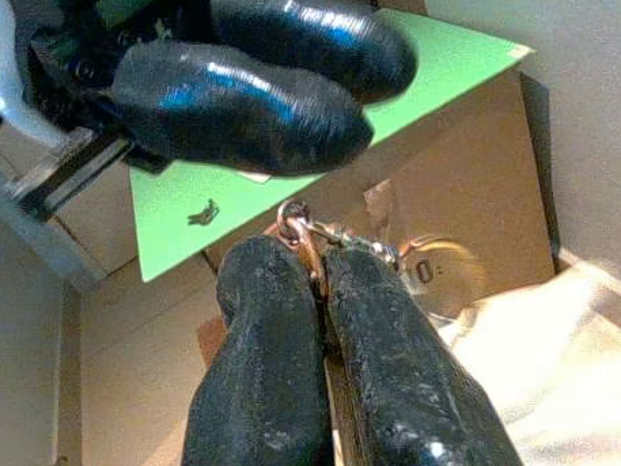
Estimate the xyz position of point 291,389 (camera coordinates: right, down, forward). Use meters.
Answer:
(-0.002, 0.018, 0.061)

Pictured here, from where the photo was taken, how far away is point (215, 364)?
67mm

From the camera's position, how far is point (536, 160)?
881 mm

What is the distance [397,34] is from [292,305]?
0.089 meters

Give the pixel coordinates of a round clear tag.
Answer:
(435, 271)

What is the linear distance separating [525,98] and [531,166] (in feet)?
0.333

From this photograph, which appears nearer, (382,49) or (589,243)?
(382,49)

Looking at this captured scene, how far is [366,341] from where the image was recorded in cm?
6.8

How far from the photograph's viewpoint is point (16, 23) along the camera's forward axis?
0.468 feet

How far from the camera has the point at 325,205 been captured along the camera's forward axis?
781 millimetres

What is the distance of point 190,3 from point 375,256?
111 mm

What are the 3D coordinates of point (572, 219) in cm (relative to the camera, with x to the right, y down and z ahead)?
(41.6, -2.2, 89.5)

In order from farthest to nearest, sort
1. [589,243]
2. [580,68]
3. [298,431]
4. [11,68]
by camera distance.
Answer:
[589,243]
[580,68]
[11,68]
[298,431]

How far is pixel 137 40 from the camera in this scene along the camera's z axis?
156mm

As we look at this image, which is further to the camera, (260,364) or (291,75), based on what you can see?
(291,75)

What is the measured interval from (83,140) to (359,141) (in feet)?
0.272

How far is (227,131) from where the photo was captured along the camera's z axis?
0.124 m

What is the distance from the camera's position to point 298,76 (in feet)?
0.381
